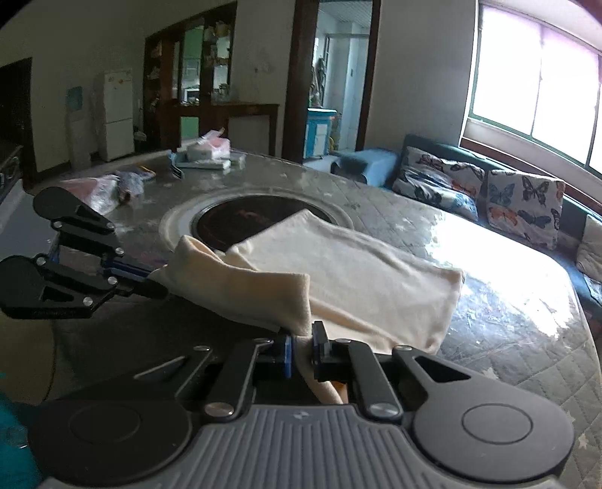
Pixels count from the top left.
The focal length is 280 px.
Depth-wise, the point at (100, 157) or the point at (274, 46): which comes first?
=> The point at (274, 46)
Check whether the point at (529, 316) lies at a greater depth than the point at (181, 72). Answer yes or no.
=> No
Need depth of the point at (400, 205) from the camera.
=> 0.6 m
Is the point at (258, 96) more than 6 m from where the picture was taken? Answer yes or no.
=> No
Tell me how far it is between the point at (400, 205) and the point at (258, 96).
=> 2.6 m
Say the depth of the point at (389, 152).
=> 1.8 m
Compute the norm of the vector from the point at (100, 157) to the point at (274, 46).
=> 3.2 m
